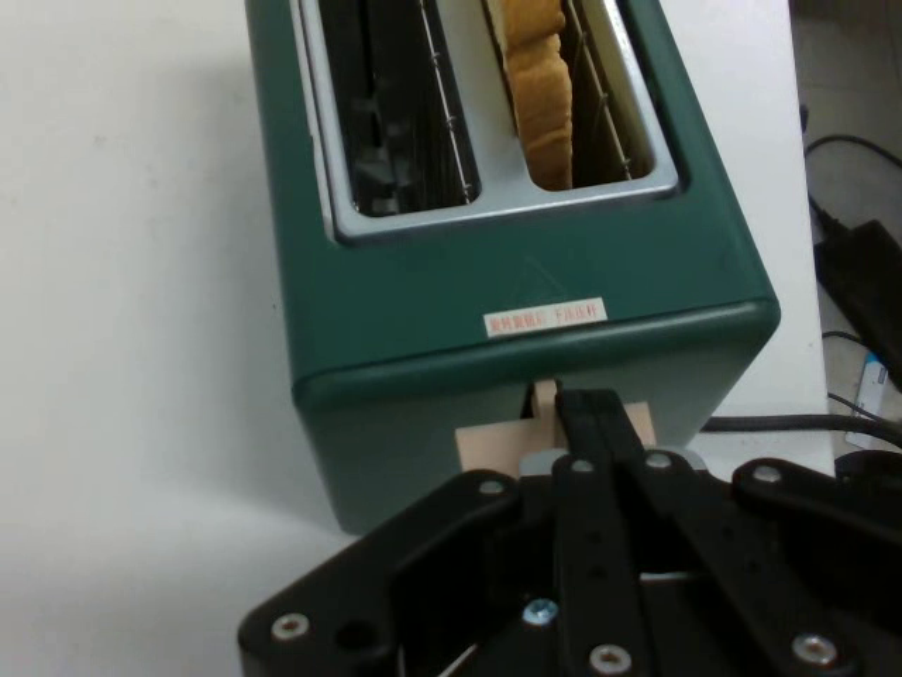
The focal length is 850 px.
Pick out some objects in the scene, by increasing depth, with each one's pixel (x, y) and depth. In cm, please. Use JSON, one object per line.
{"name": "bread slice", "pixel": [526, 31], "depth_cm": 21.5}
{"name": "green toaster", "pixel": [429, 282], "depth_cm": 21.6}
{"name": "black power adapter", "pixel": [860, 268], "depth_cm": 101.6}

